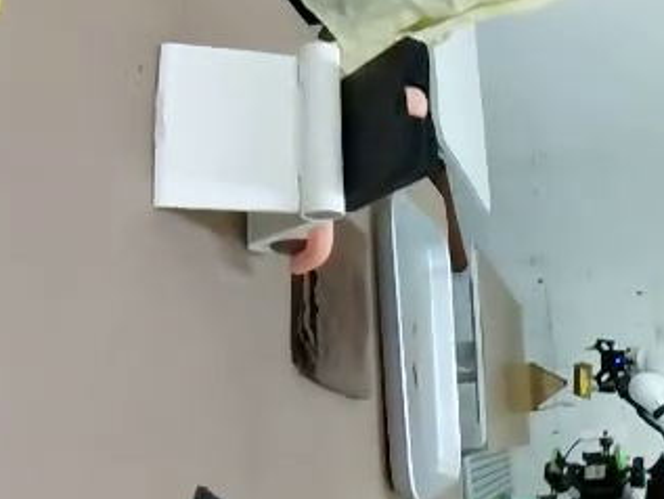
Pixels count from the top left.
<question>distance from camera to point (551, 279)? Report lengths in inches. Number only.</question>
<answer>159.8</answer>
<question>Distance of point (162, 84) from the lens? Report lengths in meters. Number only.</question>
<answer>0.440</answer>
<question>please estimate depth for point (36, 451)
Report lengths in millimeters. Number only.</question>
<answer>306</answer>
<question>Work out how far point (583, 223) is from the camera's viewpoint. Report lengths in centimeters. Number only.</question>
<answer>406.5</answer>
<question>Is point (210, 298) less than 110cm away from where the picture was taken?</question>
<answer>Yes</answer>
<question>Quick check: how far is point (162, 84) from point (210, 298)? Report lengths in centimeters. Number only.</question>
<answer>13.6</answer>
